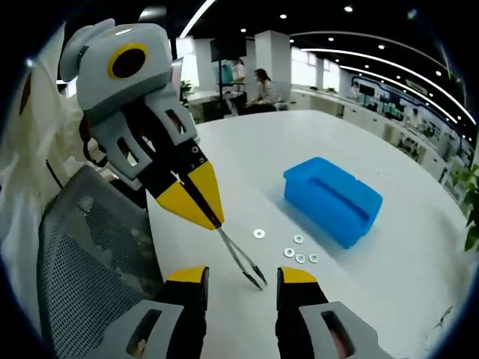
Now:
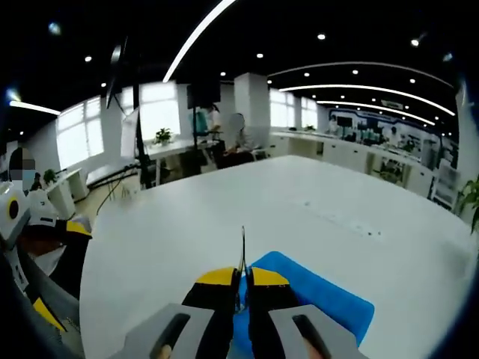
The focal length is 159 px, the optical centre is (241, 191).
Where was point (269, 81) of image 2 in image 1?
[292, 41]
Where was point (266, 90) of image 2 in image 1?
[288, 48]
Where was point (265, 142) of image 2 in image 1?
[287, 97]
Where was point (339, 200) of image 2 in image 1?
[356, 147]
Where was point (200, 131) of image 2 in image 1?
[226, 82]
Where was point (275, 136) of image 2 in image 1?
[297, 93]
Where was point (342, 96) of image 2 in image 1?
[366, 66]
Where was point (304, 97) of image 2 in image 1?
[327, 59]
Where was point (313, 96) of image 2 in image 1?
[337, 61]
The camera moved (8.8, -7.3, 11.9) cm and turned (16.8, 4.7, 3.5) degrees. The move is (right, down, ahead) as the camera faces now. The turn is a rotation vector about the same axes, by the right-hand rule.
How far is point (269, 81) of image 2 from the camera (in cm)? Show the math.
Same point in image 1: (292, 41)
Lens distortion: too large to triangulate
Depth by eye ~ 402.7 cm
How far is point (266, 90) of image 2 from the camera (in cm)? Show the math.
Same point in image 1: (288, 48)
Lens distortion: too large to triangulate
Depth by eye ~ 371.1 cm
